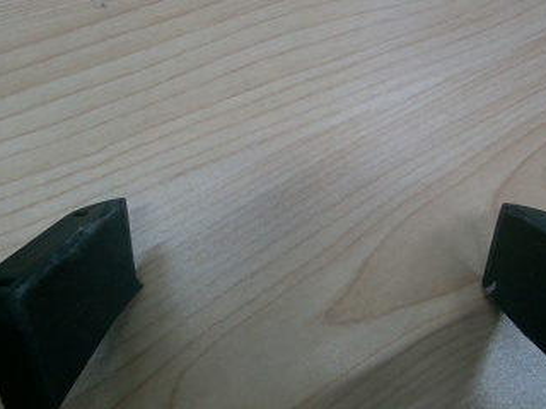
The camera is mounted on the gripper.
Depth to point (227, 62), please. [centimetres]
Around 13.2 centimetres.
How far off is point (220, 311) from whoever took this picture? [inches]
Around 3.8 inches.
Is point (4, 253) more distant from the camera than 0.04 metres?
Yep.
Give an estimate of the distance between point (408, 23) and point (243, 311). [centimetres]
Around 12.3 centimetres.
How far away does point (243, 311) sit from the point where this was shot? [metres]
Around 0.096 metres.
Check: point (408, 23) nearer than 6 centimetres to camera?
Nope.
